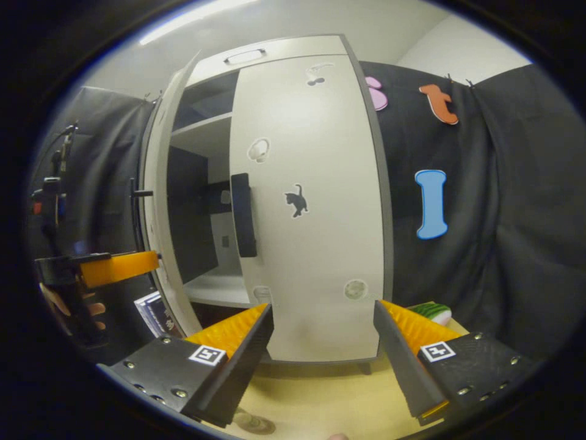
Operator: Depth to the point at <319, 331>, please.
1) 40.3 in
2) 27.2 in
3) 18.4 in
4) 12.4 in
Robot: 4
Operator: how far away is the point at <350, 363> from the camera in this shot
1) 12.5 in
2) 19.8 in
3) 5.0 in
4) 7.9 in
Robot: 1
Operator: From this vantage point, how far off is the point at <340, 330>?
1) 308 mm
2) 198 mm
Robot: 1
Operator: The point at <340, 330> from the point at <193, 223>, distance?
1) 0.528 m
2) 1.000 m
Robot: 1
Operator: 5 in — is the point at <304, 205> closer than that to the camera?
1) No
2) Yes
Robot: 1
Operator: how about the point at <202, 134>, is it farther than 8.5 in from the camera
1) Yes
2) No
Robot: 1
